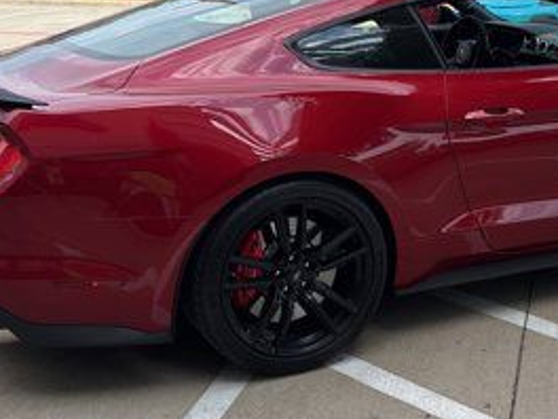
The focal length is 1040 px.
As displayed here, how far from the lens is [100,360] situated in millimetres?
4097

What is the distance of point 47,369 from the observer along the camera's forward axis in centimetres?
407

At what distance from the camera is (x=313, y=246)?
12.3 ft

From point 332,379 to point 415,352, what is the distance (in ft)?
1.26

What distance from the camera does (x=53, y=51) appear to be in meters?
4.19

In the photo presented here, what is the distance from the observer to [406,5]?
156 inches

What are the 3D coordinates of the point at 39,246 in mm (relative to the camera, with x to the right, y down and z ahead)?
(-754, 113, 3461)

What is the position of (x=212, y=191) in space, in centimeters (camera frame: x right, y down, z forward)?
(-21, -6, 348)

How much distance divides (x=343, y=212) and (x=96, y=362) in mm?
1127

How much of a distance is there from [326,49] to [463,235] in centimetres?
88

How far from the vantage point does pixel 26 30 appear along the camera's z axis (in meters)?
16.8

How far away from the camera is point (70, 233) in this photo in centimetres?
346

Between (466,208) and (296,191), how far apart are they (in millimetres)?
729

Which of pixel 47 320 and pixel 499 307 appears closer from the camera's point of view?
pixel 47 320

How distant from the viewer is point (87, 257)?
3489 mm

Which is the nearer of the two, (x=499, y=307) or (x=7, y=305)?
(x=7, y=305)

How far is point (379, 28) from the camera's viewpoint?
12.8ft

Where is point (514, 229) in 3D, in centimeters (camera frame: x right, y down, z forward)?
(93, 8, 404)

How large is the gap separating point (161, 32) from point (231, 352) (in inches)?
49.4

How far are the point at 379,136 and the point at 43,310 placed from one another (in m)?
1.27
